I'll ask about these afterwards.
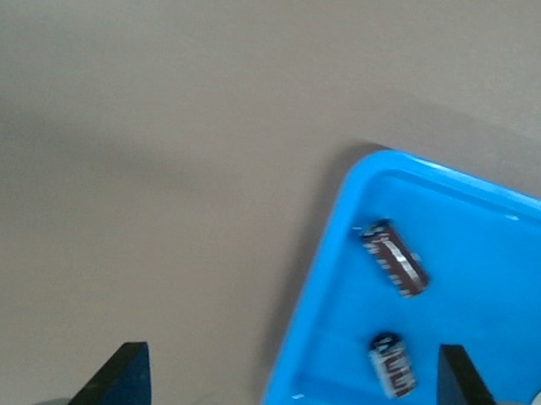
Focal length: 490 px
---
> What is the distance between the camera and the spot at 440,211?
38.4 cm.
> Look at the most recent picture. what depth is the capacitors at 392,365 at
39.7 cm.
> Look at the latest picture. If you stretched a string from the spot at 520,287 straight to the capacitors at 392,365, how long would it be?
12.8 cm.
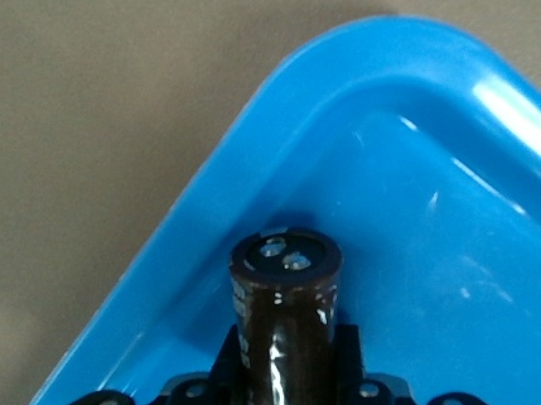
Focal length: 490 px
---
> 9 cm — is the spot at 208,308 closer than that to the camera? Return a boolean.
False
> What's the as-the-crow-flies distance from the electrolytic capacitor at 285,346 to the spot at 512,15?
10.5 cm.
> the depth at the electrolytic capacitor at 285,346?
12.0 cm.
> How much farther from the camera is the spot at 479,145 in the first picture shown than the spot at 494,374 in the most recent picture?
21.6 cm.
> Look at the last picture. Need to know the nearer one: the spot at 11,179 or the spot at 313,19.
The spot at 313,19.
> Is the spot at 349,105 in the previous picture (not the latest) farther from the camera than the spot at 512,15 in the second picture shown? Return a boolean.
True
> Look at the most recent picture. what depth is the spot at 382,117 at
13.1 cm.
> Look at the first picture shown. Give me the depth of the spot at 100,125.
38.5 cm.
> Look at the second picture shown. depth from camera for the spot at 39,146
15.1 cm.
